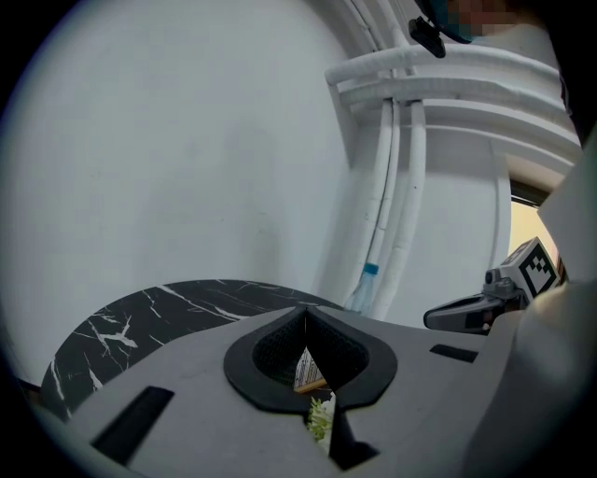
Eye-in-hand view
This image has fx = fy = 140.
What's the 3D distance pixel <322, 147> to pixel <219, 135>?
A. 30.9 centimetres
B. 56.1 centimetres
B.

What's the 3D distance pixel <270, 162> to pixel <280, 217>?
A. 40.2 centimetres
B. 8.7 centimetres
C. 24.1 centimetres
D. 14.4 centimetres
C.

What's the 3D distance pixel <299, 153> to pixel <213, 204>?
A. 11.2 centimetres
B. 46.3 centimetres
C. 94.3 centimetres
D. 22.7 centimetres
B.

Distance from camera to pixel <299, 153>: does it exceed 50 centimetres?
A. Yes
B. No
A.

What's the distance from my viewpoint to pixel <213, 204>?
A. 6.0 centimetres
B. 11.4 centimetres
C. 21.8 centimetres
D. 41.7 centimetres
D.

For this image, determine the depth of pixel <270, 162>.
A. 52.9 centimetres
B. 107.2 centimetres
A.

